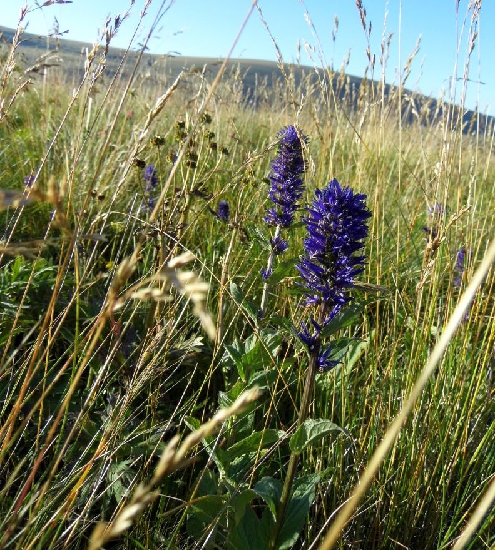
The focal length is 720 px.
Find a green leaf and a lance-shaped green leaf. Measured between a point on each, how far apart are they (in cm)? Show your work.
Green leaf: pixel (210, 447), depth ≈ 44.1 cm
Lance-shaped green leaf: pixel (311, 433), depth ≈ 37.9 cm
Gap in the image plane ≈ 6.1 cm
Depth gap = 44.1 − 37.9 = 6.2 cm
Straight-line distance = √(gap in the image plane² + depth gap²) = √(6.1² + 6.2²) = 8.7 cm
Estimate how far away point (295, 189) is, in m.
0.544
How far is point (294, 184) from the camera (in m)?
0.543
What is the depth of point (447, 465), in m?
0.455
